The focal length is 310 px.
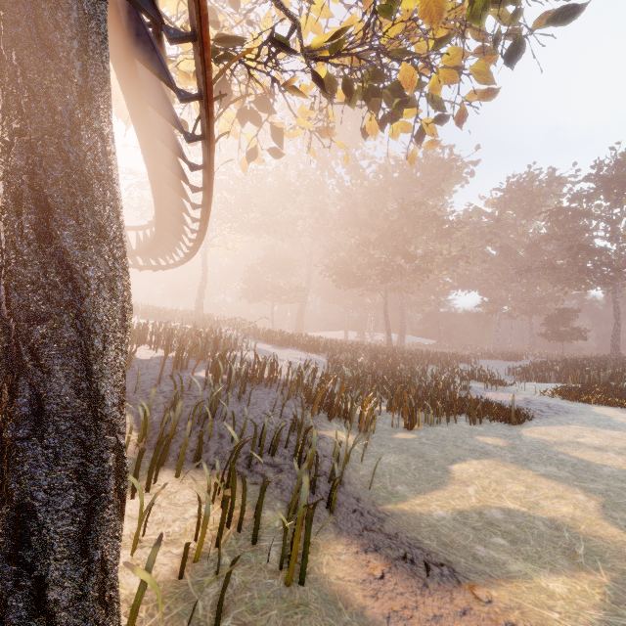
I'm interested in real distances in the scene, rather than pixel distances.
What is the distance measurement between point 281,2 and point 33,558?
6879 mm

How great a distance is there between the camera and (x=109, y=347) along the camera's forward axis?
1.75m

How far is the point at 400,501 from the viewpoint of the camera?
5.38 metres

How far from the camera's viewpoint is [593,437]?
9.34 m

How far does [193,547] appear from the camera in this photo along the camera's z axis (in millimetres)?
3525

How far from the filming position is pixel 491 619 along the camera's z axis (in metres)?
3.20

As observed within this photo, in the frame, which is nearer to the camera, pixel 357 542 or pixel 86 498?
pixel 86 498

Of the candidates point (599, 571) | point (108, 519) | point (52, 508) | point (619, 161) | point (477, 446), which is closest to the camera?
point (52, 508)

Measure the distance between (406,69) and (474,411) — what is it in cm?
1089

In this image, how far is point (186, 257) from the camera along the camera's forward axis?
1359 centimetres

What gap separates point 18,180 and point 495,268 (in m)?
69.3

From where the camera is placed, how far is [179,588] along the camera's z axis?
3.02m

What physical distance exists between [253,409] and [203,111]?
6768 mm

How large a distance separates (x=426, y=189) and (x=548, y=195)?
25.5m

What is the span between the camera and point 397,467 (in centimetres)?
689

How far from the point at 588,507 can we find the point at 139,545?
278 inches

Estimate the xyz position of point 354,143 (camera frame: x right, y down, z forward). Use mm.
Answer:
(6304, -25737, 47469)

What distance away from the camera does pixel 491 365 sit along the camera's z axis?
124 ft

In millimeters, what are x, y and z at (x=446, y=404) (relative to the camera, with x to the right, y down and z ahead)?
(4542, 3111, 10648)

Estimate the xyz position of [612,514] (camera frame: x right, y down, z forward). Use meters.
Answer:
(5.01, 3.37, 5.23)

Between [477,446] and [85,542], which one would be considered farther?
[477,446]

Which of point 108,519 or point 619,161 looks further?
point 619,161

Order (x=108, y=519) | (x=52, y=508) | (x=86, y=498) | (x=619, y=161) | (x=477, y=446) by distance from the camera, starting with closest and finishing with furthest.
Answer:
(x=52, y=508)
(x=86, y=498)
(x=108, y=519)
(x=477, y=446)
(x=619, y=161)
